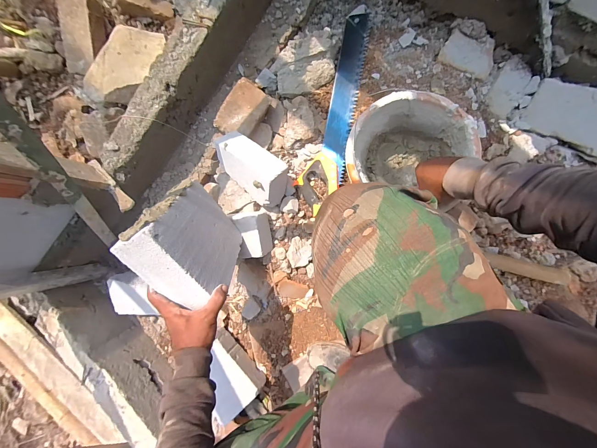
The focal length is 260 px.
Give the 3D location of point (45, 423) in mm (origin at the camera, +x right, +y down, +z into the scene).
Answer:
(-964, 760, 1004)

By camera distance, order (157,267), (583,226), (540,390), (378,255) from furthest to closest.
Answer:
(157,267), (583,226), (378,255), (540,390)

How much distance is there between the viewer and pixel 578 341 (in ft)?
0.60

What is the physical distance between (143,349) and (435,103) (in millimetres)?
986

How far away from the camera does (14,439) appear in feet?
3.40

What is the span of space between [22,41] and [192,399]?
4.219 ft

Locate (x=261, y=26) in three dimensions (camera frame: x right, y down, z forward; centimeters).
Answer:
(-10.6, -56.8, 76.1)

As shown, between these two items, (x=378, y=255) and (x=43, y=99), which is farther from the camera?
(x=43, y=99)

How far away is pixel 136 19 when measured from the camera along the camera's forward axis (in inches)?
32.72

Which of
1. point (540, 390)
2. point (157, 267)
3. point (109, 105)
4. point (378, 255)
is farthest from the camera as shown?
point (109, 105)

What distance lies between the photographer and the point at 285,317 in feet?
2.50

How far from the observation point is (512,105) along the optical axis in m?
0.67

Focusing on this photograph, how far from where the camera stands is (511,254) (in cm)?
65.9

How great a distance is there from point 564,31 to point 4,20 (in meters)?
1.59

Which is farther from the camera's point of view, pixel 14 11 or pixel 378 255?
pixel 14 11

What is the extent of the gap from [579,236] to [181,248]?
0.55 metres

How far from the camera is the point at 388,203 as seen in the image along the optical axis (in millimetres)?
269

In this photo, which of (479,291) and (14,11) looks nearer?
(479,291)

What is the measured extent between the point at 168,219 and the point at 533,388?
1.646 ft

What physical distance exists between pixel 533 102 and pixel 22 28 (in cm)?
157.2

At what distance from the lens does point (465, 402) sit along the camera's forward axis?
19.7 cm

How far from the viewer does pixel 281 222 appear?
770mm

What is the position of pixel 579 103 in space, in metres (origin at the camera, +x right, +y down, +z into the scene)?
(0.646, -0.276, 0.607)
